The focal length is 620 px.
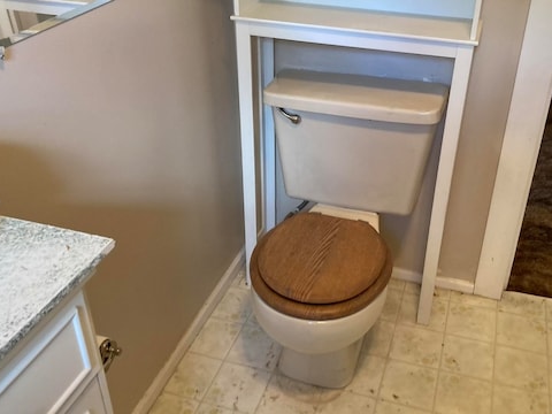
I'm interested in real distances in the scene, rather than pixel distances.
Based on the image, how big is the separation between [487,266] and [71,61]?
142 centimetres

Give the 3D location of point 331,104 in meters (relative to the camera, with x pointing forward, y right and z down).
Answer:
(1.63, 0.15, -0.27)

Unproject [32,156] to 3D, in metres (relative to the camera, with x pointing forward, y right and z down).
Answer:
(1.14, -0.44, -0.09)

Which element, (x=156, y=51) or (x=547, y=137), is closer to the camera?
(x=156, y=51)

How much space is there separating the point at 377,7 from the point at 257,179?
675 mm

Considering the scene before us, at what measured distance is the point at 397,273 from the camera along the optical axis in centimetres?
215

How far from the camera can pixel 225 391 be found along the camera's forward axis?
5.81 feet

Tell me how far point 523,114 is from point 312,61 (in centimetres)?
62

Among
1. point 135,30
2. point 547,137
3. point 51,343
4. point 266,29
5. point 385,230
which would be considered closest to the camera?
point 51,343

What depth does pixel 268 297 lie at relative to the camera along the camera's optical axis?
1513 millimetres

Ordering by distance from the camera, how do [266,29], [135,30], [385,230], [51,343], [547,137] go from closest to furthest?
[51,343]
[135,30]
[266,29]
[385,230]
[547,137]

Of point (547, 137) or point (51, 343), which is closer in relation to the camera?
point (51, 343)

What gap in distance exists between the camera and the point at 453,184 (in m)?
1.88

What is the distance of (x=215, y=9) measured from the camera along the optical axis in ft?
5.68

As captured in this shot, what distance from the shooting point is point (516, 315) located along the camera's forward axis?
6.50 feet

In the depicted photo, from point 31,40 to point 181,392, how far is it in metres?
1.07

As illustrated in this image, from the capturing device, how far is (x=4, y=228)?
89 cm

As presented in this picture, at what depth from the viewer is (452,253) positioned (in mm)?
2029

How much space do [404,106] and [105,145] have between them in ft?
2.46

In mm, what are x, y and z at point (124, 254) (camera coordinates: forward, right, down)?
(1472, -352, 111)

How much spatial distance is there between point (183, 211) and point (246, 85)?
39 cm

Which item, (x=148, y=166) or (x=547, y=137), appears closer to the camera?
(x=148, y=166)

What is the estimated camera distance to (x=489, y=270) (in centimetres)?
200
